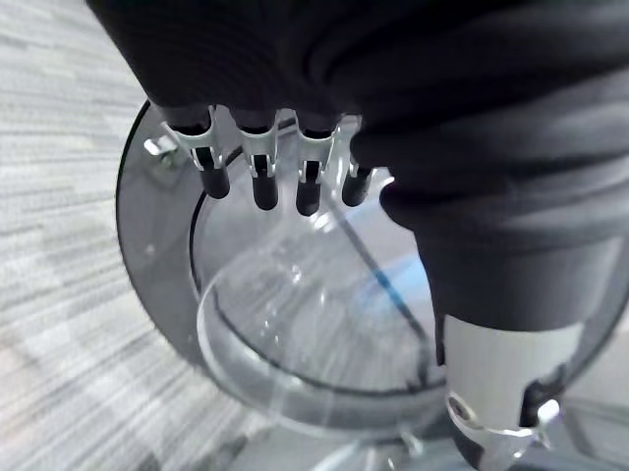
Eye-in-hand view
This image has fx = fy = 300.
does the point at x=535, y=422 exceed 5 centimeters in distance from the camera yes
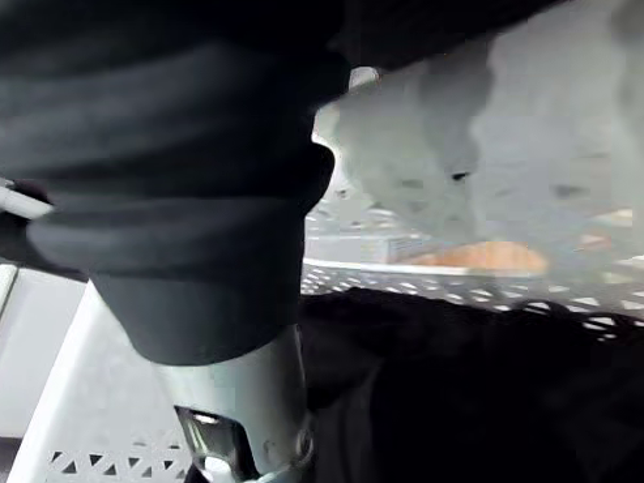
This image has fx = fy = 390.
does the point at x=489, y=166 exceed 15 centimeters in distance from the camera no
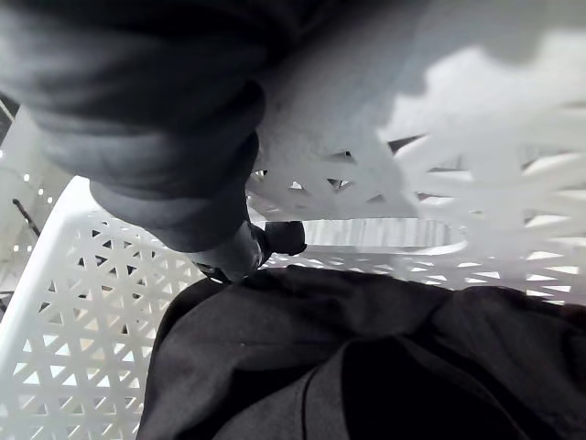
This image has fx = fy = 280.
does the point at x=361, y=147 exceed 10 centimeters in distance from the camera no
